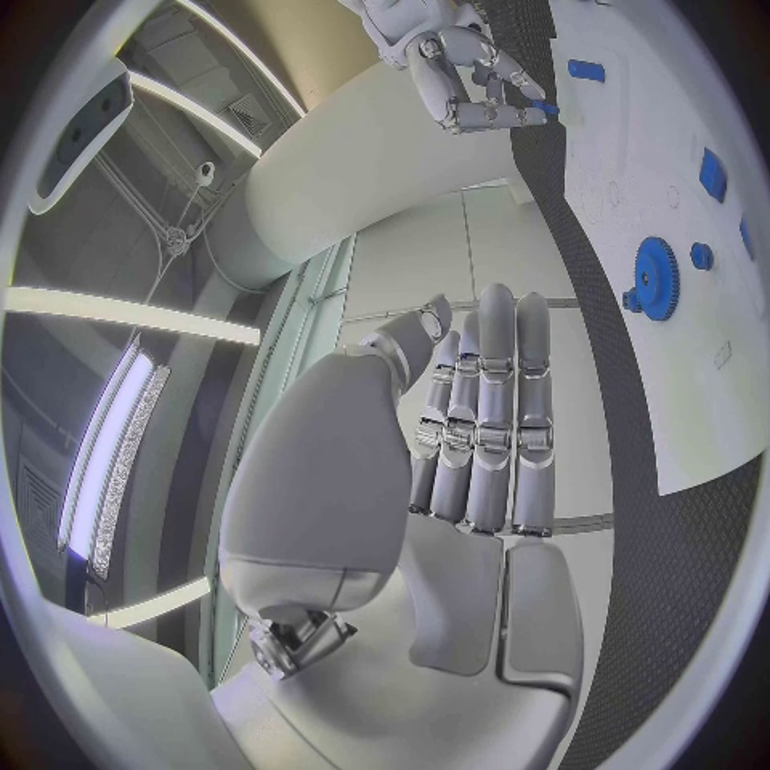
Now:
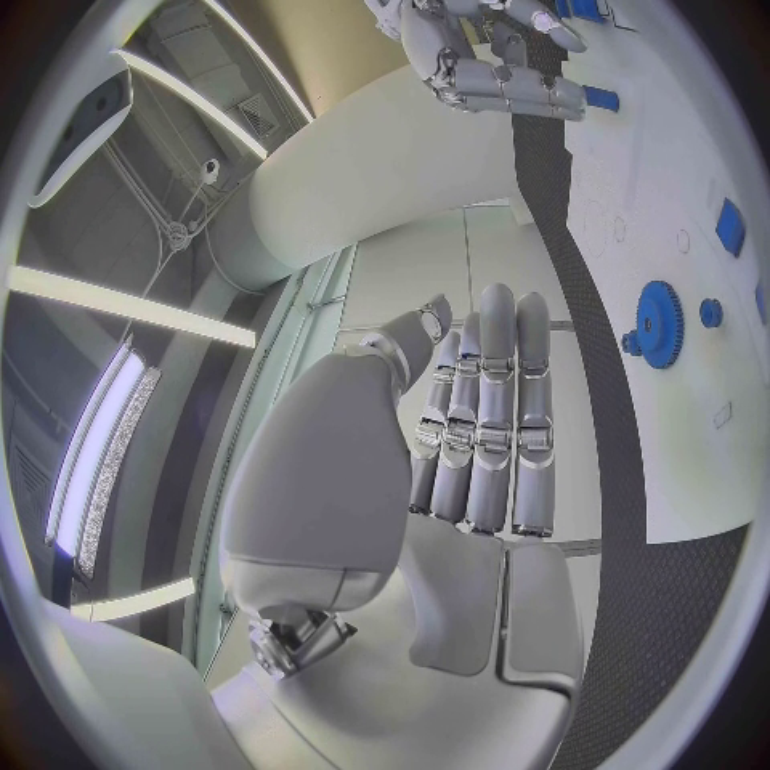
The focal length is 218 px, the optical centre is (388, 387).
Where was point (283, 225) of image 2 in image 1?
[281, 221]
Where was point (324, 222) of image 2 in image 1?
[323, 215]
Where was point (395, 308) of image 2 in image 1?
[397, 295]
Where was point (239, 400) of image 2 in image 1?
[246, 398]
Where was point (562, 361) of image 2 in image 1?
[565, 338]
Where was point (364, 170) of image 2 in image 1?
[360, 160]
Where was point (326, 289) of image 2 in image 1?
[327, 282]
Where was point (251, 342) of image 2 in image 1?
[255, 340]
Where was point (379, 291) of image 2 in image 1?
[380, 279]
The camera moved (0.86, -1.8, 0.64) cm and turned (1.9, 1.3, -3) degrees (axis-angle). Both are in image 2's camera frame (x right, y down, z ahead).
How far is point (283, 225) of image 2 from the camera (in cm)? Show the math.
Match in image 1: (281, 221)
Lens distortion: too large to triangulate
Estimated depth: about 116.1 cm
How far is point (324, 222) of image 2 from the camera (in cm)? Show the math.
Match in image 1: (323, 215)
Lens distortion: too large to triangulate
Estimated depth: about 115.5 cm
